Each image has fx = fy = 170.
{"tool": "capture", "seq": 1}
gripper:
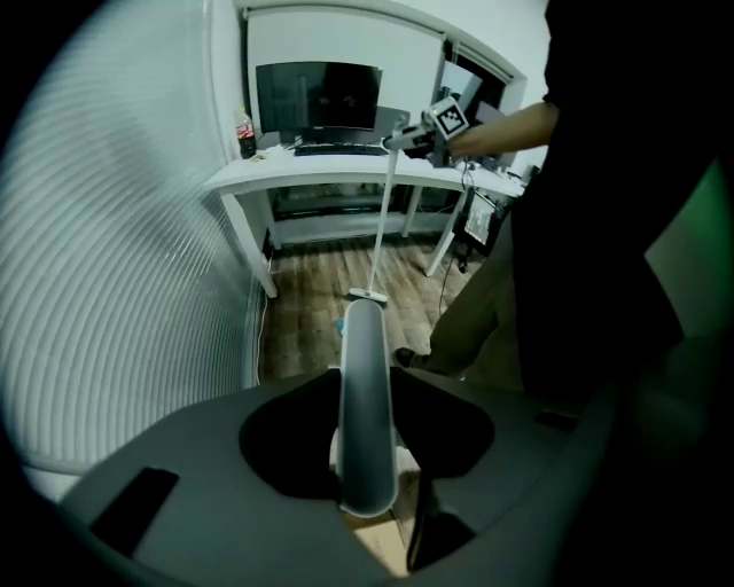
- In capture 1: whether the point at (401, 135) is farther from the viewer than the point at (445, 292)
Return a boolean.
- False
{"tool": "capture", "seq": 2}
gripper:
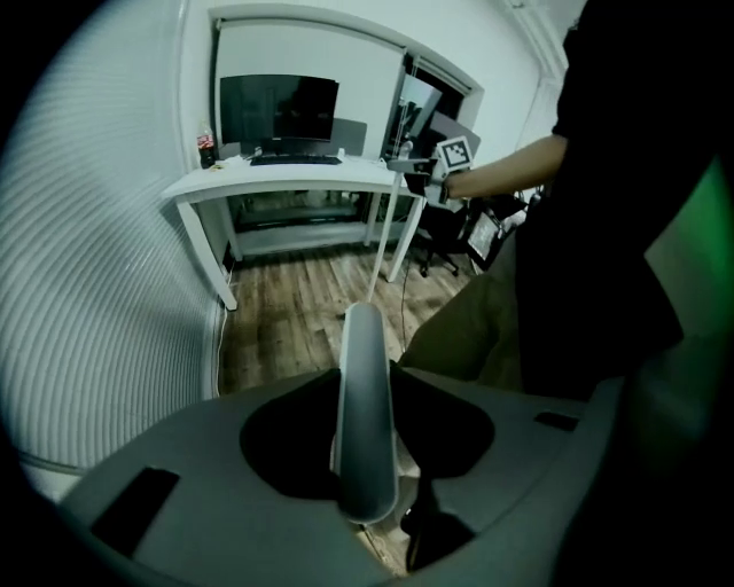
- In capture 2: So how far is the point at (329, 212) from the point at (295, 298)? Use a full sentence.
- From the point at (329, 212) to the point at (295, 298) it is 1.136 m.
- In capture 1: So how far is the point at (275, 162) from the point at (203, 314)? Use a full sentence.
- The direct distance between the point at (275, 162) and the point at (203, 314) works out to 0.645 m.
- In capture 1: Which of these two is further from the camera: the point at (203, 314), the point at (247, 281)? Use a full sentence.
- Between the point at (203, 314) and the point at (247, 281), the more distant from the lens is the point at (247, 281).
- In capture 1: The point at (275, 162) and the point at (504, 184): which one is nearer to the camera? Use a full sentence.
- When the point at (275, 162) and the point at (504, 184) are compared by distance to the camera, the closer is the point at (275, 162).
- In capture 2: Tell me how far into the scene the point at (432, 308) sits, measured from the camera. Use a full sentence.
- The z-distance from the camera to the point at (432, 308) is 1.231 m.
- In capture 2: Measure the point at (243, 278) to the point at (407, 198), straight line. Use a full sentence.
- The distance separating the point at (243, 278) and the point at (407, 198) is roughly 1.949 m.
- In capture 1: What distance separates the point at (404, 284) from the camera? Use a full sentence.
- The z-distance from the camera to the point at (404, 284) is 1.197 m.
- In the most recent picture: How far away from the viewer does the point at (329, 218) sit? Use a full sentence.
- The z-distance from the camera to the point at (329, 218) is 1.718 m.
